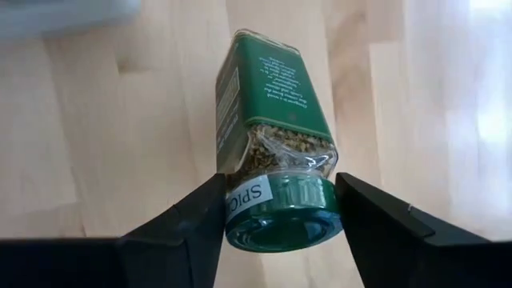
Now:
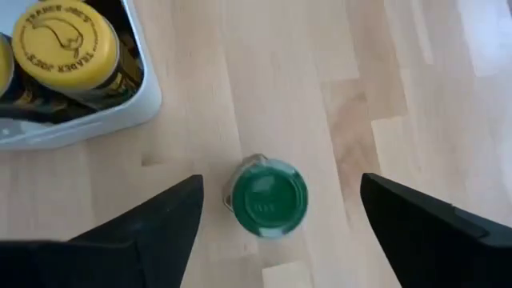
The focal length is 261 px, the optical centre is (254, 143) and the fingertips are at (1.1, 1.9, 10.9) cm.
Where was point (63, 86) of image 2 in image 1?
out of view
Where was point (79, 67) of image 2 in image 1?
out of view
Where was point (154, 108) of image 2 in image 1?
[131, 2]
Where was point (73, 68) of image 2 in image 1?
out of view
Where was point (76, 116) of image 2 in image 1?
out of view
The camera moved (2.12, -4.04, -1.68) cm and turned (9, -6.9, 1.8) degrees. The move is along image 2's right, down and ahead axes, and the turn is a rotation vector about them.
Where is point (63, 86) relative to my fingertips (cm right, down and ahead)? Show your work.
Same point in image 1: out of view, so can't triangulate
Depth ≈ 13.7 cm
Right of the camera ≈ -10.2 cm
Down from the camera ≈ -3.0 cm
From the fingertips = (right, down, depth) - fingertips = (-10.2, -3.0, 13.7) - (1.1, 1.9, 10.9) = (-11.3, -4.9, 2.8) cm
Between the fingers? no
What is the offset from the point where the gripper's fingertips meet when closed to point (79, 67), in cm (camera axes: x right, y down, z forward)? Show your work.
Same point in image 1: out of view, so can't triangulate
Depth ≈ 13.6 cm
Right of the camera = (x - centre x) × depth / focal length = (79 - 254) × 13.6 / 261 = -9.1 cm
Down from the camera = (y - centre y) × depth / focal length = (67 - 143) × 13.6 / 261 = -4.0 cm
From the fingertips = (right, down, depth) - fingertips = (-9.1, -4.0, 13.6) - (1.1, 1.9, 10.9) = (-10.2, -5.9, 2.7) cm
Between the fingers? no
